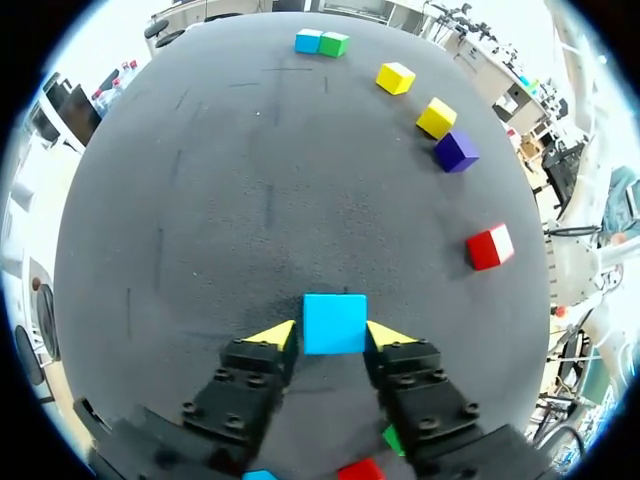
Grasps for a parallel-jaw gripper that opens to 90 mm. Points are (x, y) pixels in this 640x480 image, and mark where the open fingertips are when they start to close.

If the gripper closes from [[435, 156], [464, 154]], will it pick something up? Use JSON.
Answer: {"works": true}

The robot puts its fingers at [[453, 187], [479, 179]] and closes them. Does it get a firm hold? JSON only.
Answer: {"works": false, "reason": "misses"}

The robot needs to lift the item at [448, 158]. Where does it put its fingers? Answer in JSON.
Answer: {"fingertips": [[427, 137], [473, 173]]}

